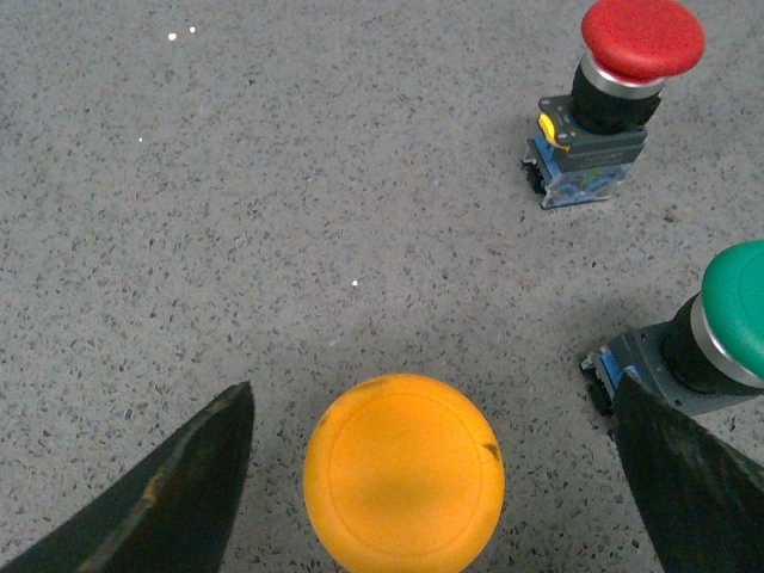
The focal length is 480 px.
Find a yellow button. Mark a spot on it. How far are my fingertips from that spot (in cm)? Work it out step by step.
Where the fingertips would meet: at (429, 380), depth ≈ 10.2 cm
Yellow button: at (404, 476), depth ≈ 8.6 cm
Forward = object depth - fingertip depth = 8.6 - 10.2 = -1.6 cm
Right of the fingertips ≈ -0.6 cm
Down from the fingertips ≈ 1.5 cm
Total distance = sqrt(forward^2 + right^2 + down^2) = sqrt((-1.6)^2 + (-0.6)^2 + 1.5^2) = 2.3 cm
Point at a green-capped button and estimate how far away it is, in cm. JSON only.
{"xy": [733, 279], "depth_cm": 10.9}
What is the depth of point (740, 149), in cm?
22.7
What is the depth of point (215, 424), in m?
0.08
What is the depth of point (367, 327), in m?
0.18
